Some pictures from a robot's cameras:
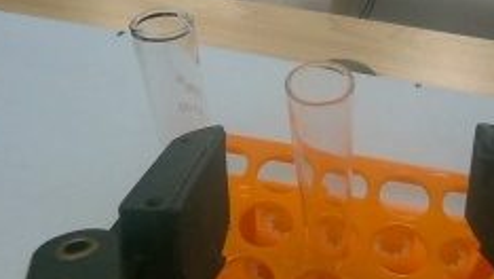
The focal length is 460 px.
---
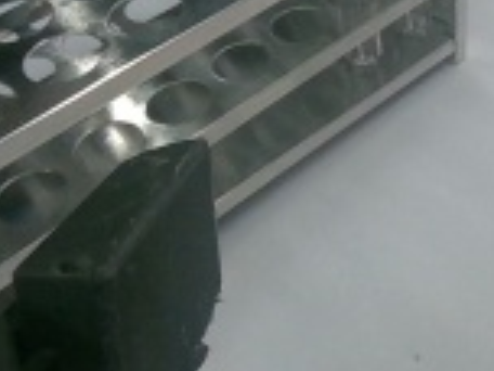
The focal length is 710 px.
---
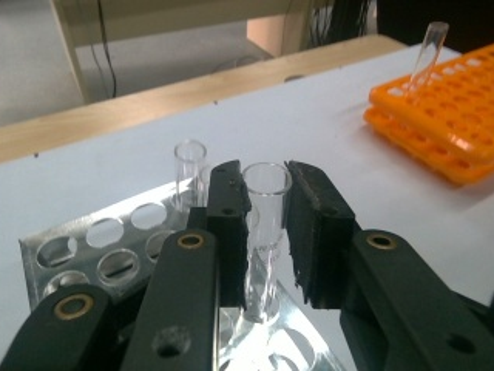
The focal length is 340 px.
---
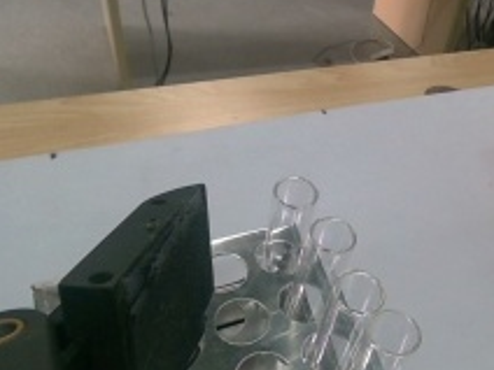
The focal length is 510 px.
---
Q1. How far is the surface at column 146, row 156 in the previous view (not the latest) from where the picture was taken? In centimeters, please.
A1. 32.1 cm

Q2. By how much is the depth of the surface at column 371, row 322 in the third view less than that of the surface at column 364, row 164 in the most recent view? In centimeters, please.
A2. 29.0 cm

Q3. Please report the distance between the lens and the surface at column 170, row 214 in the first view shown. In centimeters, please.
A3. 7.1 cm

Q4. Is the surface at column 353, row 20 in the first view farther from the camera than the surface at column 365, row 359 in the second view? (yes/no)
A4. Yes

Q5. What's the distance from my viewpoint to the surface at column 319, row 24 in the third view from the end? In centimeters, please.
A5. 22.2 cm

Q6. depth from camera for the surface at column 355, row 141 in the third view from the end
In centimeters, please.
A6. 24.5 cm

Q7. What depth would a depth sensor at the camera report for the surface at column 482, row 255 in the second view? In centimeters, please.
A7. 20.2 cm

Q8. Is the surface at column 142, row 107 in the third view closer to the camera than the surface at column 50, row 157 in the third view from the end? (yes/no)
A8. No

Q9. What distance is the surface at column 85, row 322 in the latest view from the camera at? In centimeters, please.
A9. 7.1 cm

